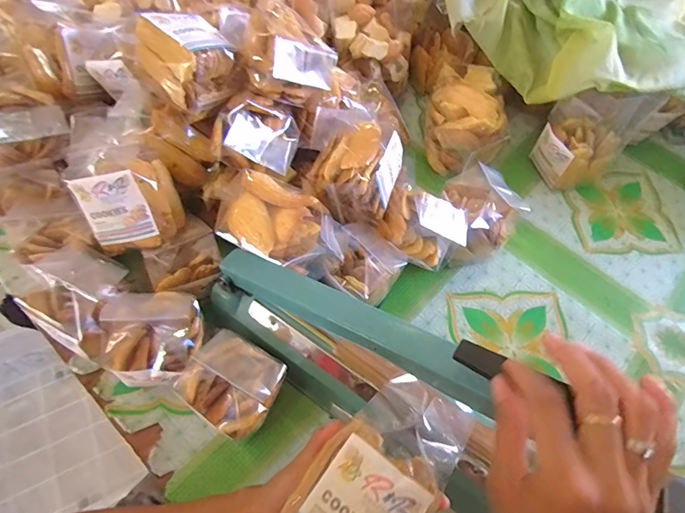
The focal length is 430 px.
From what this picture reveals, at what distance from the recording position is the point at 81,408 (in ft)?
3.371

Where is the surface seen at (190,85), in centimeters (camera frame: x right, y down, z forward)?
(-15.9, -17.8, 44.4)

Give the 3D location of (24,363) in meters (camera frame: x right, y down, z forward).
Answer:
(-0.771, 0.260, 1.035)

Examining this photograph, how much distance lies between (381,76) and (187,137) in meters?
0.309

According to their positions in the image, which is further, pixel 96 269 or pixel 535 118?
pixel 535 118

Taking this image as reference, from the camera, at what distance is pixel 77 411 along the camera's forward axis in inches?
40.34

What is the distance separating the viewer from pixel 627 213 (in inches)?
25.90

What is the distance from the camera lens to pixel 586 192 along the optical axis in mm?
670

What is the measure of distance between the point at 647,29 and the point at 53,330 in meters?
0.802

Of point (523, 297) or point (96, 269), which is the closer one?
point (96, 269)

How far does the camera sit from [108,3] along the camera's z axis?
0.587 meters

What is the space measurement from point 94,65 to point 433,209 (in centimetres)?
43.2

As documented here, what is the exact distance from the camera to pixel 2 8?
1.885 ft

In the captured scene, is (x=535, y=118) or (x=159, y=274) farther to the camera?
(x=535, y=118)

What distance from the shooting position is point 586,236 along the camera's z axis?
2.066ft

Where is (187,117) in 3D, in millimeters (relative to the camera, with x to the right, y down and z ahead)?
(-170, -152, 467)

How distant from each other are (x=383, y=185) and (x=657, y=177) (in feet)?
1.622

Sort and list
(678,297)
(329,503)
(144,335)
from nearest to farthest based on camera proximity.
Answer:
(329,503) < (144,335) < (678,297)

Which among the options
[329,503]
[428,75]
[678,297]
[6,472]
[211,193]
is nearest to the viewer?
[329,503]

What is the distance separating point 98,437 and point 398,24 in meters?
1.078

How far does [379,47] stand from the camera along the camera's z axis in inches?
23.77

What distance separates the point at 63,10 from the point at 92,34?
71 millimetres

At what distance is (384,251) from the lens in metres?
0.495
